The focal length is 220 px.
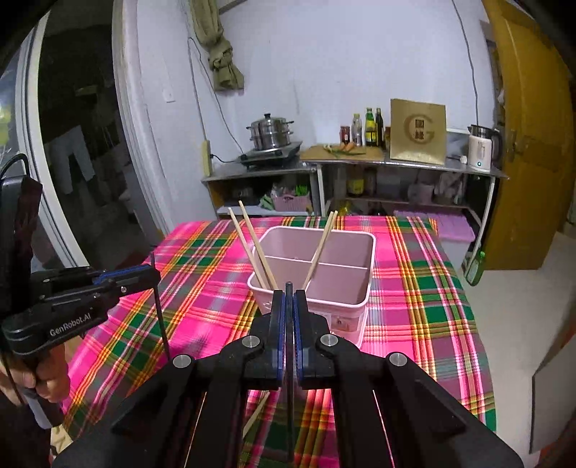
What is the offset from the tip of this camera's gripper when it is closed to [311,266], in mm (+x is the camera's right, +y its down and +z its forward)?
(28, -8, 123)

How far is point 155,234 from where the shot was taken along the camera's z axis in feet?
5.686

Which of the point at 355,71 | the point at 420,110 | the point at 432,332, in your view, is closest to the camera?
the point at 432,332

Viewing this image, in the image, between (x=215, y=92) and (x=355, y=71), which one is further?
(x=215, y=92)

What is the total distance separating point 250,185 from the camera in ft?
4.668

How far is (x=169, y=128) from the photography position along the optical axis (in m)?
0.996

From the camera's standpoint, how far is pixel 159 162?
100.8cm

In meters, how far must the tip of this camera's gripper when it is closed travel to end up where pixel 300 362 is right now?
0.065

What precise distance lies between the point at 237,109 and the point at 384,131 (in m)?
1.078

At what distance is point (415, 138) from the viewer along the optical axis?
83.5cm

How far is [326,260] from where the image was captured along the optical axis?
0.303 metres

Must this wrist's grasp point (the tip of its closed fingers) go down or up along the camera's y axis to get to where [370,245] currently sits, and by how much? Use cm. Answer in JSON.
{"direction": "up", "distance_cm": 3.1}

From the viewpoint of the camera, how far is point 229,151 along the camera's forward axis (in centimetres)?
151.9

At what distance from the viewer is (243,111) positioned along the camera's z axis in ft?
4.723

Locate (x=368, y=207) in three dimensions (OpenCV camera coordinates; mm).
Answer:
(576, -242, 1474)

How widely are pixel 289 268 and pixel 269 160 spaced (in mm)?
1007

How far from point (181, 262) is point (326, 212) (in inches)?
38.04

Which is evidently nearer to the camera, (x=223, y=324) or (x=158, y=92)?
(x=223, y=324)

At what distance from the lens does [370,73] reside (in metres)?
1.033

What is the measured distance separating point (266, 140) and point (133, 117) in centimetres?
79.6

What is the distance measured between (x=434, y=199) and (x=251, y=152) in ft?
3.952

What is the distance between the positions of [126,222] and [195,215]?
2.007 meters

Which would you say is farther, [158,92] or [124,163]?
[124,163]

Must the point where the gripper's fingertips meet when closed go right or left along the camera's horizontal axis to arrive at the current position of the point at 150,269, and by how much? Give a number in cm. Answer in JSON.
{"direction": "left", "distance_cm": 11.4}

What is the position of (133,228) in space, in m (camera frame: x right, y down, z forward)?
(-2.037, -0.174, 2.427)

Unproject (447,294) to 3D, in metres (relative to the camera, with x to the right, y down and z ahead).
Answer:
(0.280, 0.092, 0.303)

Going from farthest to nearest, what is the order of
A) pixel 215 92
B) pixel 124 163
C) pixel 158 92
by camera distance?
pixel 124 163 > pixel 215 92 > pixel 158 92
